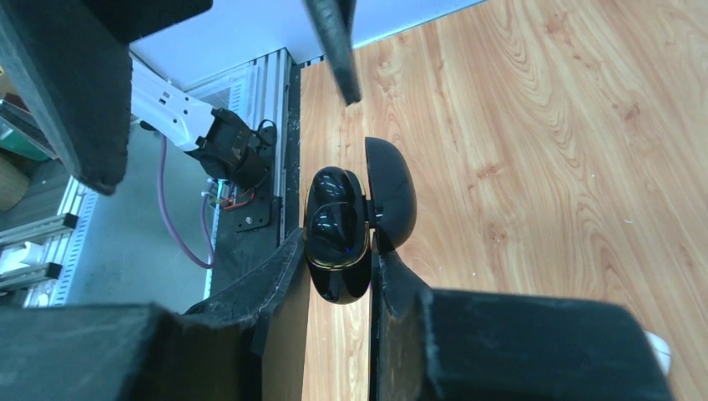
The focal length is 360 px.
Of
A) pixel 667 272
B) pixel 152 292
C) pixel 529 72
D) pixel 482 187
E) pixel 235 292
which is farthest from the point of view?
pixel 152 292

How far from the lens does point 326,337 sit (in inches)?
18.23

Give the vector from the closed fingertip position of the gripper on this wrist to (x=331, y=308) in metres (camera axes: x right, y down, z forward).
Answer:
(-0.020, 0.129, 0.328)

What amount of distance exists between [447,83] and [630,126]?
0.249m

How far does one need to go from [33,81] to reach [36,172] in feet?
11.018

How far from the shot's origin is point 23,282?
721 mm

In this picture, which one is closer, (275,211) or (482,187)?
(482,187)

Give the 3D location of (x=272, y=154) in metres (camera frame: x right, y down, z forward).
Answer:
(-0.136, -0.077, 0.628)

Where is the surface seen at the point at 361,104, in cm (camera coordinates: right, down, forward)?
(2.0, -16.1, 61.3)

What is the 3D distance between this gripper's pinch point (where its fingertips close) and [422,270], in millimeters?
328

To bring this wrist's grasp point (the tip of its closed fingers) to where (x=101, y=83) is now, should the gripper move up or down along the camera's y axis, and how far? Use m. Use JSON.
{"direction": "up", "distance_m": 0.054}

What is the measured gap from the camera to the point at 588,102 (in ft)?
1.527

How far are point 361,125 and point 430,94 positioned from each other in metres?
0.119

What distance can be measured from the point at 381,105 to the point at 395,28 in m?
0.181

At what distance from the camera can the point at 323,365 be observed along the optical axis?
0.449 m

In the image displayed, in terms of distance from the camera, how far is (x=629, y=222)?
1.283 ft

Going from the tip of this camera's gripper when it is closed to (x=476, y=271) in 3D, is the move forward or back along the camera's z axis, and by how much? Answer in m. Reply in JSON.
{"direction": "forward", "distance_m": 0.280}

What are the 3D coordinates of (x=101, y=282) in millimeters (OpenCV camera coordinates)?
(-466, 158, 664)

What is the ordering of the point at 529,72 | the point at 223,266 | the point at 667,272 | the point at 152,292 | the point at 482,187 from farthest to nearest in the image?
1. the point at 152,292
2. the point at 223,266
3. the point at 529,72
4. the point at 482,187
5. the point at 667,272

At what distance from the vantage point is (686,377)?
32.3cm

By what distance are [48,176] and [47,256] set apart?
2329mm

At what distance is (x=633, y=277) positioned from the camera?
36.8cm

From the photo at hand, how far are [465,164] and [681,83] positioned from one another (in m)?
0.268

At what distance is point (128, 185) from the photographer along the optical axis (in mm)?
762

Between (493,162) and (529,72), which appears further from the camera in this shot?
(529,72)

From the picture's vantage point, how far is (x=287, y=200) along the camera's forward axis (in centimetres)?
58.8

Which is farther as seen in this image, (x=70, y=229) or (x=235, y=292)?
(x=70, y=229)
